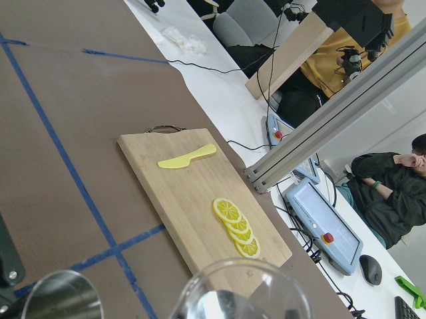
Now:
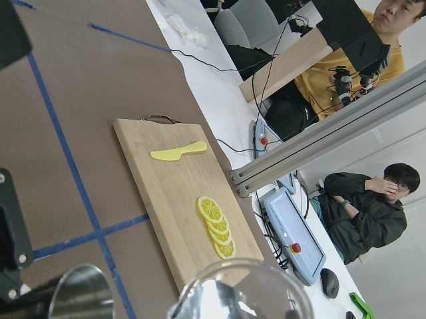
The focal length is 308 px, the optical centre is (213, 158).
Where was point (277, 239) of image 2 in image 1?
[307, 231]
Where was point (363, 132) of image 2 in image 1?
[373, 106]
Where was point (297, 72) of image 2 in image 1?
[301, 60]
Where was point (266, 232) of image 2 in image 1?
[294, 226]
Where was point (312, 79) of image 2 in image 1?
[319, 65]
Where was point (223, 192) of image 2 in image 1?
[239, 191]
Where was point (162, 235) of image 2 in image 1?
[180, 243]
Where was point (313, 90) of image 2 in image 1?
[321, 75]
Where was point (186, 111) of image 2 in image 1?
[192, 117]
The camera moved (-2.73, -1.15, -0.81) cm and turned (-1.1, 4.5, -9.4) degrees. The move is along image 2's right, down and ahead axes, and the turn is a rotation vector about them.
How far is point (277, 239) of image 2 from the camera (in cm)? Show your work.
In image 1: (307, 231)
Lens distortion: small
Without the rotation = (307, 231) rotated by (1.1, -4.5, 9.4) degrees = (269, 236)
Parallax in x = 269 − 277 = -8 px, too small to triangulate
Depth ≈ 93.8 cm
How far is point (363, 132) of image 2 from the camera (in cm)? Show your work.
In image 1: (373, 106)
Lens distortion: small
Without the rotation = (373, 106) rotated by (1.1, -4.5, 9.4) degrees = (350, 126)
Parallax in x = 350 − 363 = -13 px
Pixels from centre = 350 − 213 = 137 px
Depth = (focal length × move right − pixels from centre × move ahead) / parallax = (308 × (-2.73) − 137 × (-0.81)) / (-13) = (-840.84 − (-110.97)) / (-13) = -729.87 / (-13) = 56.1 cm
